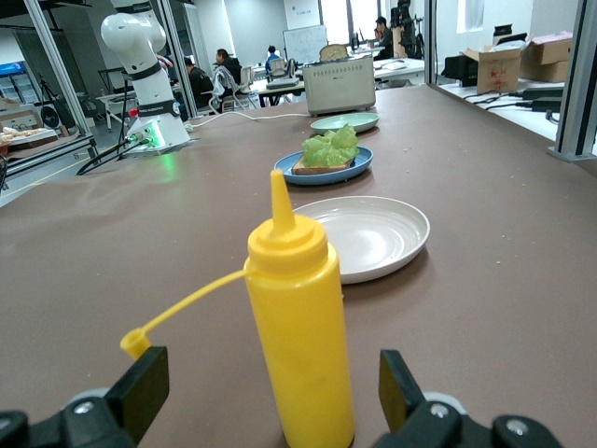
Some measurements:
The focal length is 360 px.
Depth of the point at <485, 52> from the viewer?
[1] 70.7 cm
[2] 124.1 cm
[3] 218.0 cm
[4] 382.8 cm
[2] 124.1 cm
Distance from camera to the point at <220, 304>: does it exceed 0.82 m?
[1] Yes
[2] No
[2] No
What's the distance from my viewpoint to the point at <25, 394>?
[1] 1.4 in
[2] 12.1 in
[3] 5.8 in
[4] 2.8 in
[2] 12.1 in
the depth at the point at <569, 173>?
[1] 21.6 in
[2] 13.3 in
[1] 21.6 in
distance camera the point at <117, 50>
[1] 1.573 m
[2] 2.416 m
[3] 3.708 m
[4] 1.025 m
[4] 1.025 m
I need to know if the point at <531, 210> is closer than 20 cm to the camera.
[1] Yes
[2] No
[2] No
